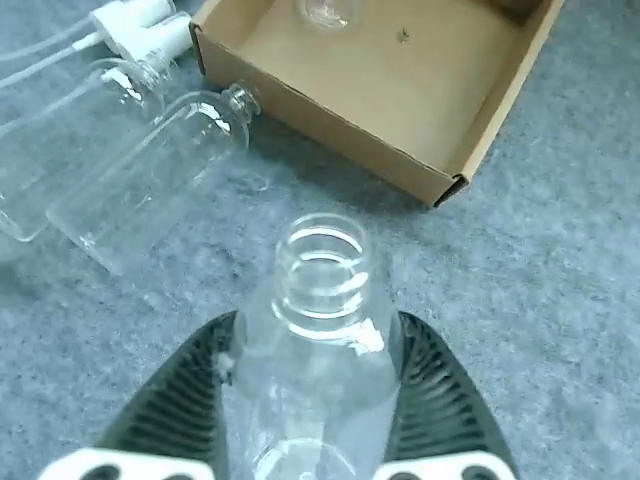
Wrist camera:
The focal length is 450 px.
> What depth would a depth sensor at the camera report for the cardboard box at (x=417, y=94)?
26.3 cm.
